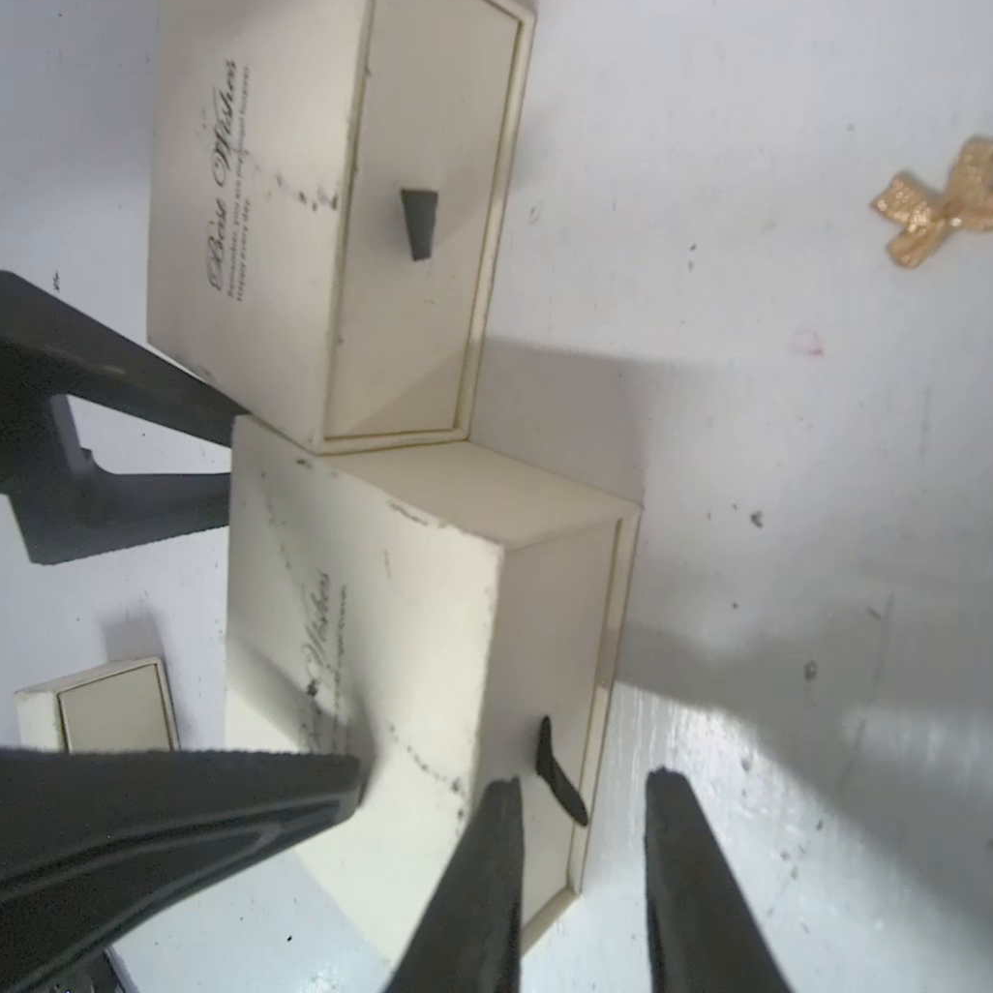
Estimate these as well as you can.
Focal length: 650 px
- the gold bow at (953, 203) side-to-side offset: 5 centimetres right
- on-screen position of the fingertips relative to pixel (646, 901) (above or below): above
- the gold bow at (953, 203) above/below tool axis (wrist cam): 7 centimetres up
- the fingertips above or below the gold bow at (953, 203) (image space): below
